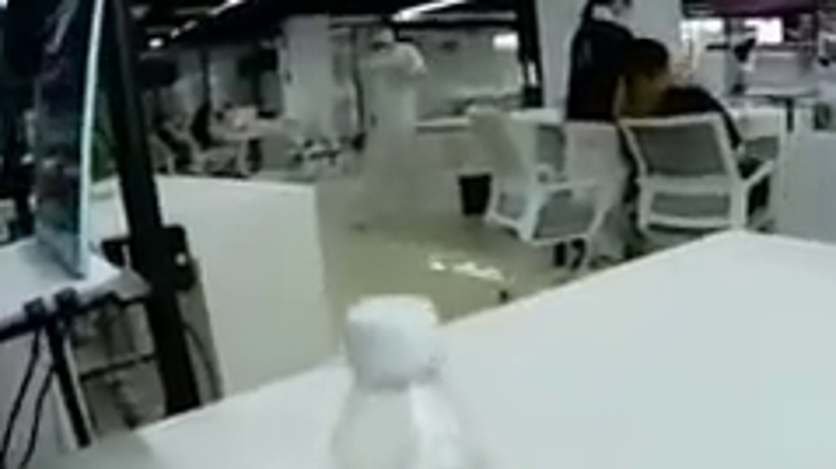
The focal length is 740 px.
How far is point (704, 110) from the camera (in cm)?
272.1
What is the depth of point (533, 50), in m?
5.611
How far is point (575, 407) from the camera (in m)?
0.570
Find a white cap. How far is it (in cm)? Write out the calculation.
Location: (393, 344)
Opposite edges: (344, 343), (438, 343)
Size in pixels = 438 − 344 = 94 px
Actual size ≈ 3.2 cm
Distance = focal length × actual size ÷ size in pixels = 740 × 3.2 ÷ 94 = 25.2 cm
